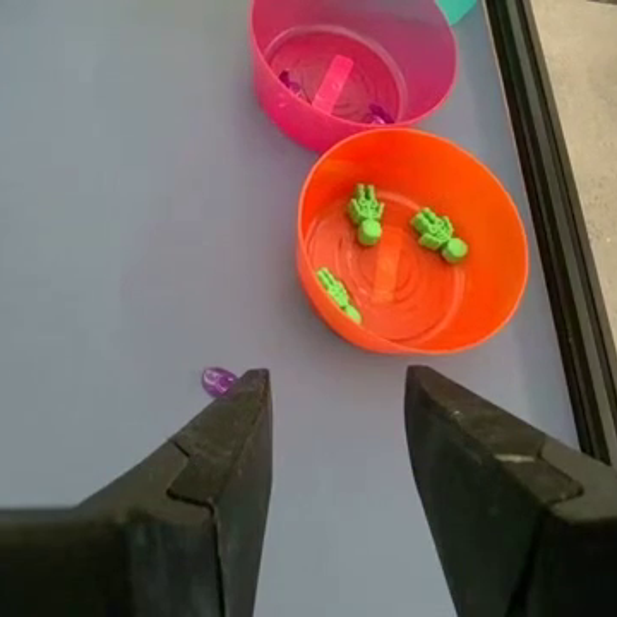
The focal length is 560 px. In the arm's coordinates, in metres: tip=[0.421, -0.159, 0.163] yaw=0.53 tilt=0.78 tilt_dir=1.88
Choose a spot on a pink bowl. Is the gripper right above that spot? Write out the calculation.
Pink bowl: pixel (355, 57)
Spot straight below the gripper: (229, 478)
Gap right in the image: about 0.066 m
Gap up in the image: about 0.252 m
Image right, in the arm's axes = (cos(yaw), sin(yaw)) = (cos(0.53), sin(0.53)) = (0.863, 0.506)
Image up, in the arm's axes = (-sin(yaw), cos(yaw)) = (-0.506, 0.863)
Move = gap right * image right + gap up * image up = 0.066 * (0.863, 0.506) + 0.252 * (-0.506, 0.863) = (-0.071, 0.251) m
New position = tip + move = (0.421, -0.159) + (-0.071, 0.251) = (0.350, 0.092) m
Length of the move = sqrt((-0.071)^2 + 0.251^2) = 0.261 m
Lined up (within 0.02 m)? 0.261 >= 0.02, so no
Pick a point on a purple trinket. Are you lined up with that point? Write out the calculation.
Purple trinket: pixel (218, 374)
Spot straight below the gripper: (229, 478)
Gap right in the image: about -0.008 m
Gap up in the image: about 0.048 m
Image right, in the arm's axes = (cos(yaw), sin(yaw)) = (cos(0.53), sin(0.53)) = (0.863, 0.506)
Image up, in the arm's axes = (-sin(yaw), cos(yaw)) = (-0.506, 0.863)
Move = gap right * image right + gap up * image up = -0.008 * (0.863, 0.506) + 0.048 * (-0.506, 0.863) = (-0.031, 0.037) m
New position = tip + move = (0.421, -0.159) + (-0.031, 0.037) = (0.390, -0.122) m
Length of the move = sqrt((-0.031)^2 + 0.037^2) = 0.048 m
Lined up (within 0.02 m)? 0.048 >= 0.02, so no
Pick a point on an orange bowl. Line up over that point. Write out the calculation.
Orange bowl: pixel (434, 305)
Spot straight below the gripper: (229, 478)
Gap right in the image: about 0.107 m
Gap up in the image: about 0.091 m
Image right, in the arm's axes = (cos(yaw), sin(yaw)) = (cos(0.53), sin(0.53)) = (0.863, 0.506)
Image up, in the arm's axes = (-sin(yaw), cos(yaw)) = (-0.506, 0.863)
Move = gap right * image right + gap up * image up = 0.107 * (0.863, 0.506) + 0.091 * (-0.506, 0.863) = (0.046, 0.133) m
New position = tip + move = (0.421, -0.159) + (0.046, 0.133) = (0.467, -0.026) m
Length of the move = sqrt(0.046^2 + 0.133^2) = 0.141 m
Lined up before the move (within 0.02 m)? 0.141 >= 0.02, so no
